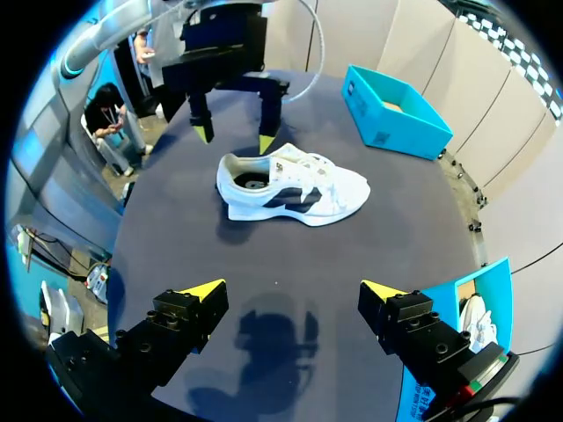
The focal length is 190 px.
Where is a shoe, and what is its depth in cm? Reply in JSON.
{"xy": [294, 184], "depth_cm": 28.1}
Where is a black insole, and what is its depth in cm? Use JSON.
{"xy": [249, 180], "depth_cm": 33.3}
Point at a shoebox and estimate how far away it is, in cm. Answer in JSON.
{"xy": [393, 116], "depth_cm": 37.8}
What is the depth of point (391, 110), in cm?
36.2
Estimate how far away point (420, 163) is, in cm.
48.7
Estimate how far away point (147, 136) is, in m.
1.487
